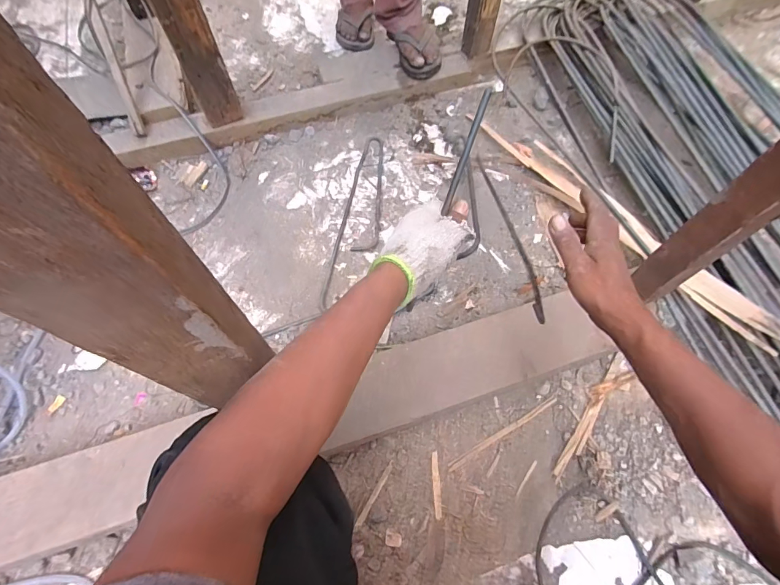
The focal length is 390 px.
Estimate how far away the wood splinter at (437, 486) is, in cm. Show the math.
Edges: (434, 451), (438, 520)
Real size ≈ 10.7 cm
Apparent size = √((438 − 434)² + (520 − 451)²) = 69 px
Depth = focal length × real size ÷ apparent size = 390 × 10.7 ÷ 69 = 60.5 cm
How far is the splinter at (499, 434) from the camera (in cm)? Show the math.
Edges: (448, 469), (556, 397)
Real size ≈ 21.4 cm
Apparent size = √((556 − 448)² + (469 − 397)²) = 130 px
Depth = focal length × real size ÷ apparent size = 390 × 21.4 ÷ 130 = 64.2 cm
